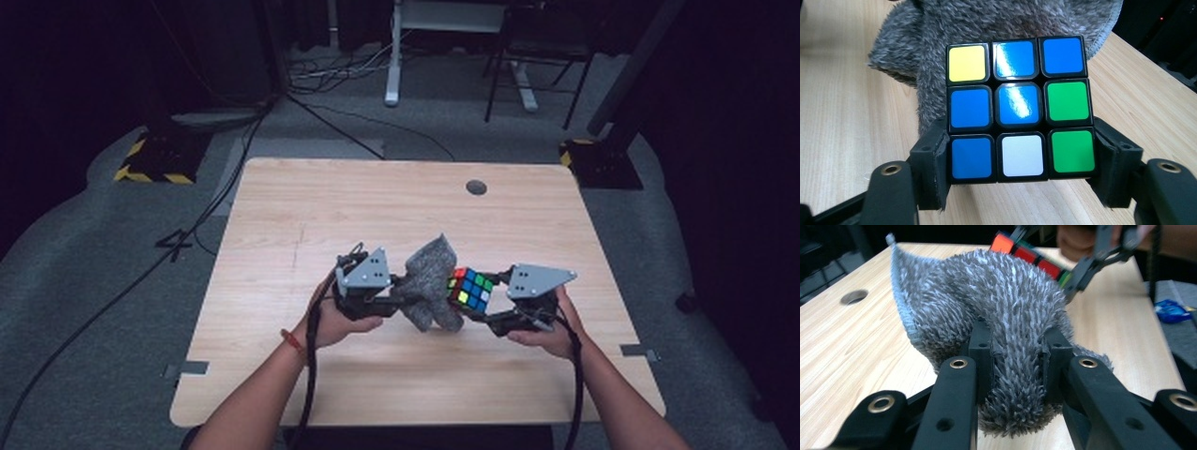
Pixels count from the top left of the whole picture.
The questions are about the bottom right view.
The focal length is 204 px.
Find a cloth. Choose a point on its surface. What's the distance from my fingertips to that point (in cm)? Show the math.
Where the fingertips would meet: at (1016, 341), depth ≈ 11.2 cm
Cloth: at (1001, 319), depth ≈ 9.3 cm
Ahead = object depth - fingertip depth = 9.3 - 11.2 = -1.9 cm
Right of the fingertips ≈ -0.8 cm
Down from the fingertips ≈ -1.0 cm
Total distance = sqrt(ahead^2 + right^2 + down^2) = sqrt((-1.9)^2 + (-0.8)^2 + (-1.0)^2) = 2.3 cm
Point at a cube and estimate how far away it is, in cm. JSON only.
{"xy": [1025, 253], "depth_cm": 17.6}
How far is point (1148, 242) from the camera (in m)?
0.252
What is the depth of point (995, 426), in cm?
8.8
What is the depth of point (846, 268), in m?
1.912
